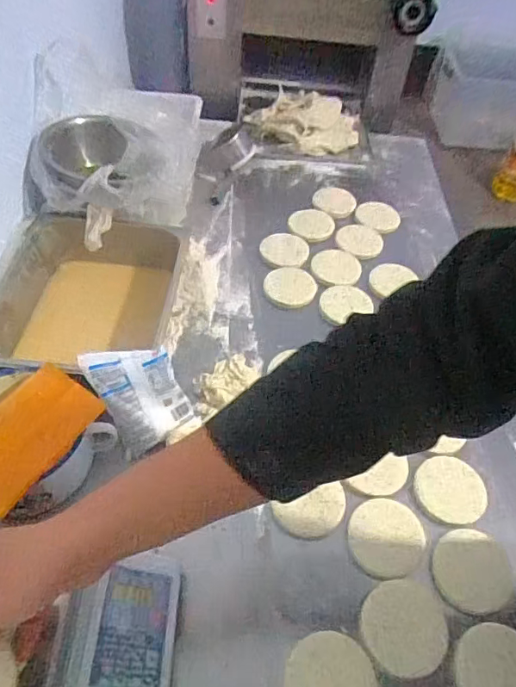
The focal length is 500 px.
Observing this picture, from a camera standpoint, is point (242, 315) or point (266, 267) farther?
point (266, 267)

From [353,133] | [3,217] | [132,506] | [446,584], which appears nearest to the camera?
[132,506]

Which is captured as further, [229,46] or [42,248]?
[229,46]

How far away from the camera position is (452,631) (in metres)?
0.588

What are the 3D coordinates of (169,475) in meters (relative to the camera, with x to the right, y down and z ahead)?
(-0.068, 0.101, 0.385)

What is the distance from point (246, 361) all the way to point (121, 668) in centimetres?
45.8

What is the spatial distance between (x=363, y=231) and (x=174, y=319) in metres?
0.458

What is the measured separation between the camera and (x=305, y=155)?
123.5 cm

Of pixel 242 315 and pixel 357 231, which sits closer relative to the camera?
pixel 242 315

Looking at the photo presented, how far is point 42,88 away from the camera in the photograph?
966 millimetres

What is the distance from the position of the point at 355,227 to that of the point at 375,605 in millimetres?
733

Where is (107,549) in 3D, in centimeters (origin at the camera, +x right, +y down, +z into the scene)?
(-11.0, 15.1, 36.9)

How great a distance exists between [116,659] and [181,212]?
2.520 feet

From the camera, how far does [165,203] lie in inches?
36.95

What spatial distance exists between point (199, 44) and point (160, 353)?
29.96 inches

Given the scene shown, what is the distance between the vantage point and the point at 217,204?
1087 millimetres

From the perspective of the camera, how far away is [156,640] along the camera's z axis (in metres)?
0.529

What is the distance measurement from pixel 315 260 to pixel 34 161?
1.733 ft

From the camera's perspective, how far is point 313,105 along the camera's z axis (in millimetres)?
1329

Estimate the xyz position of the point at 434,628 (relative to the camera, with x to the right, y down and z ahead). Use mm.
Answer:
(210, 339, 589)

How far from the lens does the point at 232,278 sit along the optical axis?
3.187 ft

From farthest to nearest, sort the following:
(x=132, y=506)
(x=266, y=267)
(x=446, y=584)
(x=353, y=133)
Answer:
(x=353, y=133), (x=266, y=267), (x=446, y=584), (x=132, y=506)

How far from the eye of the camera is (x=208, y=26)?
1.011 meters
